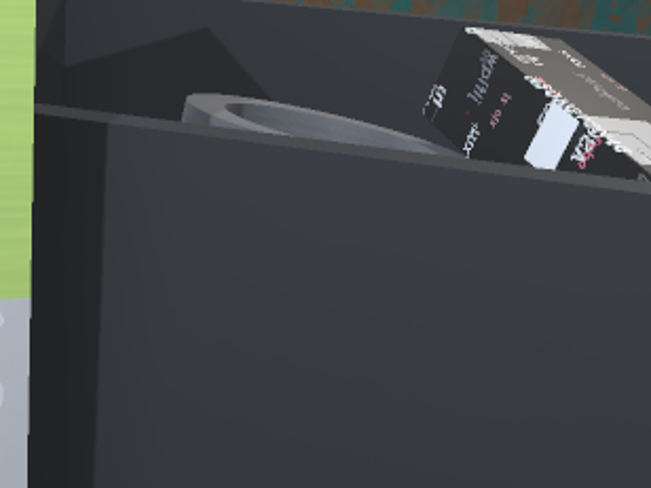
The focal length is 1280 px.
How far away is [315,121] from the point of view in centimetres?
48.5

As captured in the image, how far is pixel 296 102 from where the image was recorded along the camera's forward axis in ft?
1.934

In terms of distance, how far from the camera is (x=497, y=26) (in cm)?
56.0

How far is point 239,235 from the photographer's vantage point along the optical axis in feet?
0.984

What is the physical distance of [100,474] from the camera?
1.070 feet

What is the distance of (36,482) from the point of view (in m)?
0.332

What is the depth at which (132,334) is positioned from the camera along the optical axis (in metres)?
0.314

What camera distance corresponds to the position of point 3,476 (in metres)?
0.270

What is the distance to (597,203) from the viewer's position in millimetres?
278
